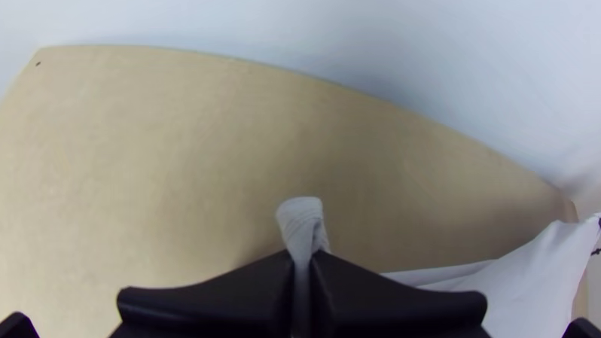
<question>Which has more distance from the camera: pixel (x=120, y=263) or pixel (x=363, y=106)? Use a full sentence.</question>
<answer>As for pixel (x=363, y=106) and pixel (x=120, y=263), the farther away is pixel (x=363, y=106).</answer>
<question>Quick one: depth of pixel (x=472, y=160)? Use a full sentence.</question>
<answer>Pixel (x=472, y=160) lies at roughly 255 millimetres from the camera.</answer>
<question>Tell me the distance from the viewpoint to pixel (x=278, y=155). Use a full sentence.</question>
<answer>Pixel (x=278, y=155) appears at a camera distance of 175 millimetres.</answer>
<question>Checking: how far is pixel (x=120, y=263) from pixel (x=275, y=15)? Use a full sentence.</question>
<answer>Taking depth into account, pixel (x=120, y=263) and pixel (x=275, y=15) are 208 millimetres apart.</answer>
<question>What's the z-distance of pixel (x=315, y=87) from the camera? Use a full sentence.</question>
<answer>Along the camera's viewing axis, pixel (x=315, y=87) is 218 millimetres out.</answer>
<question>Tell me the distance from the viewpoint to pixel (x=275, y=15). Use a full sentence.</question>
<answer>The camera sees pixel (x=275, y=15) at a depth of 186 millimetres.</answer>
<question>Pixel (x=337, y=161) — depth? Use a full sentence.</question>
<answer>Relative to the camera, pixel (x=337, y=161) sits at a depth of 188 millimetres.</answer>
